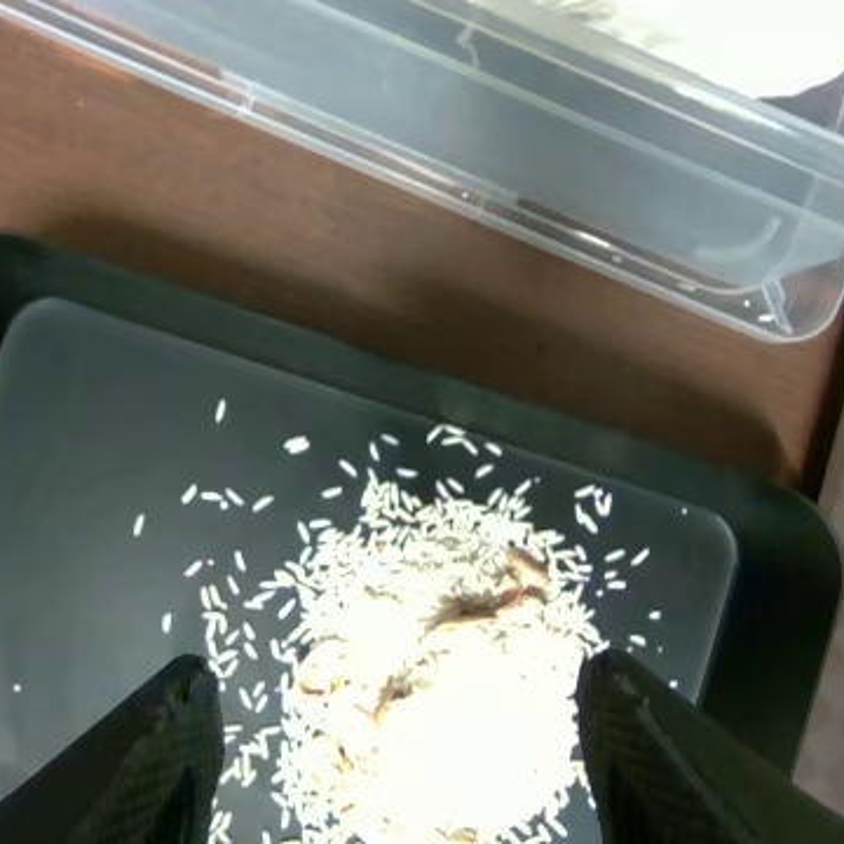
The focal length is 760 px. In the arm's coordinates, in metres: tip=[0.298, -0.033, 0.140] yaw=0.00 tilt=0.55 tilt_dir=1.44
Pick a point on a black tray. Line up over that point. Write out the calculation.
Black tray: pixel (36, 434)
Where the gripper would land: (351, 570)
Error right in the image ≈ -0.100 m
Error up in the image ≈ 0.041 m
Image right, in the arm's axes = (cos(yaw), sin(yaw)) = (cos(0.00), sin(0.00)) = (1.000, 0.000)
Image up, in the arm's axes = (-sin(yaw), cos(yaw)) = (0.000, 1.000)
Move = error right × image right + error up × image up = -0.100 × (1.000, 0.000) + 0.041 × (0.000, 1.000) = (-0.100, 0.041) m
Target = tip + move = (0.298, -0.033) + (-0.100, 0.041) = (0.198, 0.008) m
Distance to move = √((-0.100)² + 0.041²) = 0.108 m
Lined up already (within 0.02 m)? 0.108 ≥ 0.02, so no
